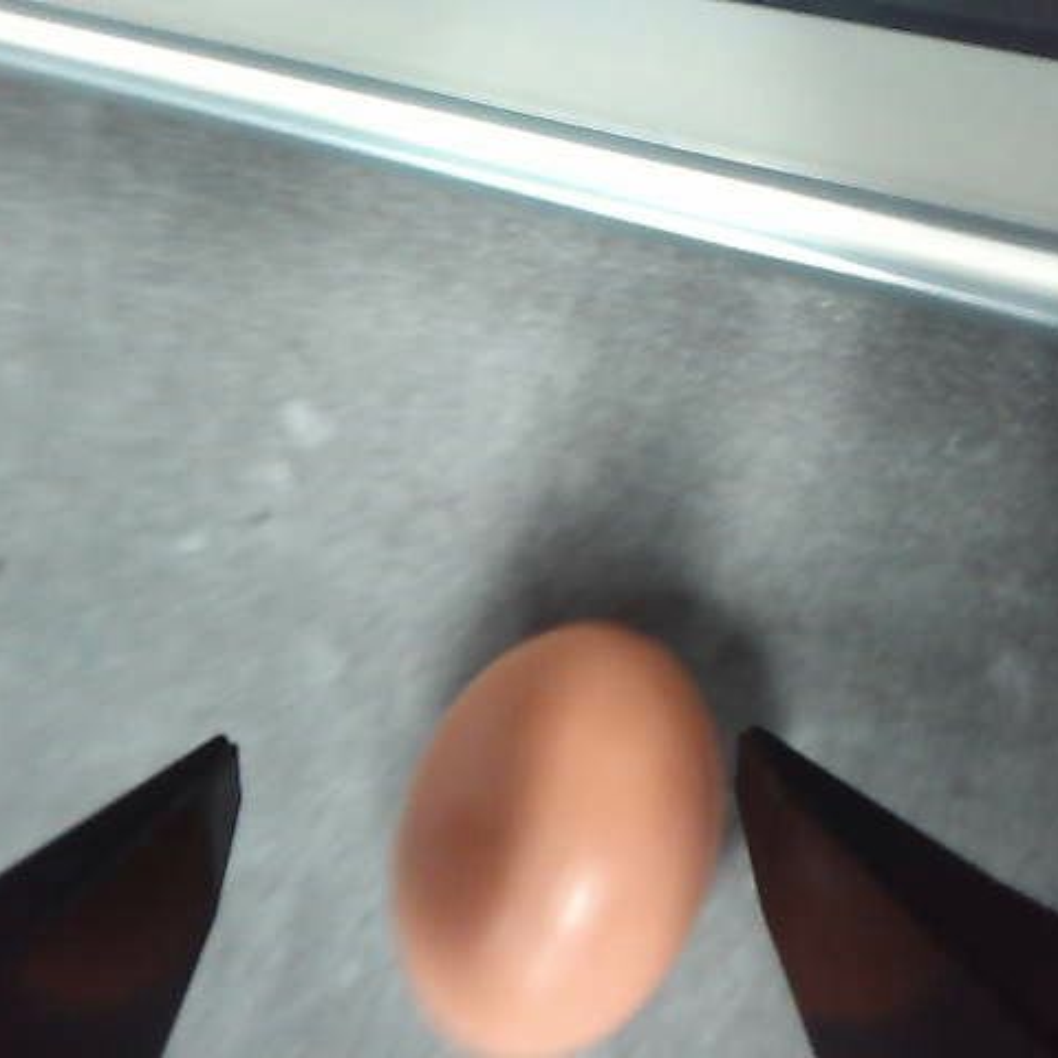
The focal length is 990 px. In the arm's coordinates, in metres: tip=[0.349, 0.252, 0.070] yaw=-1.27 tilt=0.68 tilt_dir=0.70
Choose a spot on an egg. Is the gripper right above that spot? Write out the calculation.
Egg: at (563, 834)
Going straight down, the gripper lands at: (508, 765)
Error right in the picture ≈ 0.008 m
Error up in the picture ≈ -0.008 m
Picture right, in the arm's axes = (cos(yaw), sin(yaw)) = (cos(-1.27), sin(-1.27)) = (0.296, -0.955)
Picture up, in the arm's axes = (-sin(yaw), cos(yaw)) = (0.955, 0.296)
Move = error right · picture right + error up · picture up = 0.008 · (0.296, -0.955) + (-0.008) · (0.955, 0.296) = (-0.005, -0.010) m
Target = tip + move = (0.349, 0.252) + (-0.005, -0.010) = (0.344, 0.242) m
Length of the move = √((-0.005)² + (-0.010)²) = 0.011 m
Lined up (within 0.02 m)? 0.011 < 0.02, so yes
